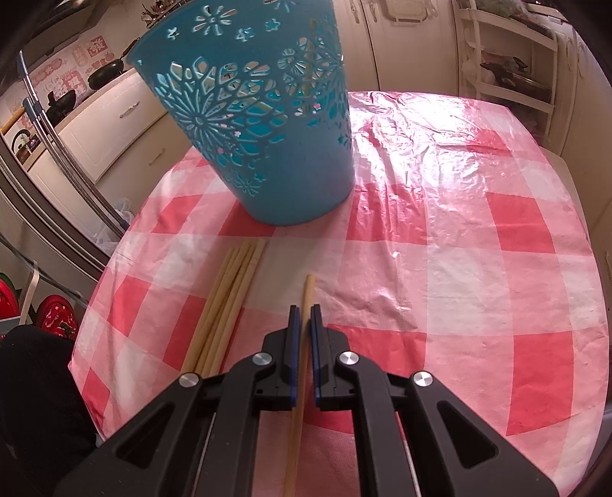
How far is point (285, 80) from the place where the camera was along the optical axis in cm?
8.7

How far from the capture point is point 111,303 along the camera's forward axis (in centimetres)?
18.4

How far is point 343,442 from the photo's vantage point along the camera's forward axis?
86mm

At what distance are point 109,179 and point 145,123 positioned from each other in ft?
1.15

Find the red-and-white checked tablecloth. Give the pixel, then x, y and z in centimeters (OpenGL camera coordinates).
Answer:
(459,249), at (9.7, 0.5, -12.6)

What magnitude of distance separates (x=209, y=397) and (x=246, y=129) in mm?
118

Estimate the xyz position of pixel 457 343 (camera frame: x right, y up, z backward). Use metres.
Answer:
(0.078, -0.045, -0.097)

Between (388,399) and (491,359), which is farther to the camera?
(491,359)

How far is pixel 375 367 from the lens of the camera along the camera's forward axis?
2.85 inches

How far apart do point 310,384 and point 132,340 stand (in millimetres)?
157

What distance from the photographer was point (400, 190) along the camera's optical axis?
16.5 centimetres

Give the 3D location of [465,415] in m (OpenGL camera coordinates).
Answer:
(0.047, -0.047, -0.045)

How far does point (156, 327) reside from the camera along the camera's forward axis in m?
0.15

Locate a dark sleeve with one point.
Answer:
(34,382)

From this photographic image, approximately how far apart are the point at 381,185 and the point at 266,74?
0.403 ft

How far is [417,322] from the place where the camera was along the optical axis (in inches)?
4.35

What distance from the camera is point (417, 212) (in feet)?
0.49

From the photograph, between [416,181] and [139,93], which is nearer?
[416,181]
